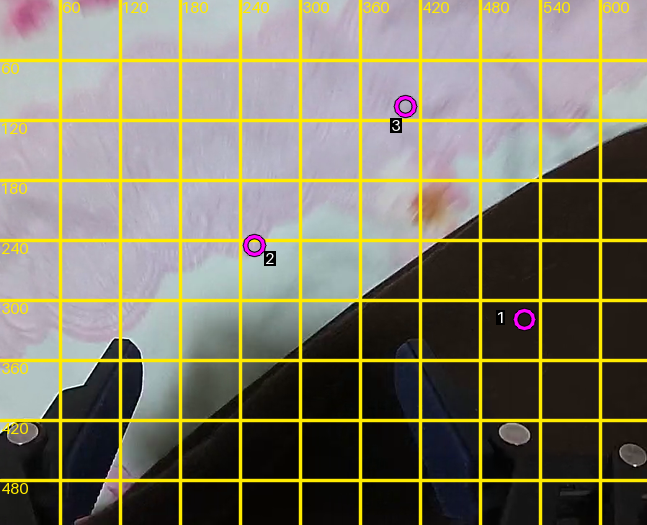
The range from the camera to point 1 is 183 mm.
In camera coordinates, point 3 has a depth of 237 mm.
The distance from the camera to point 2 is 211 mm.
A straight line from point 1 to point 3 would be 131 mm long.
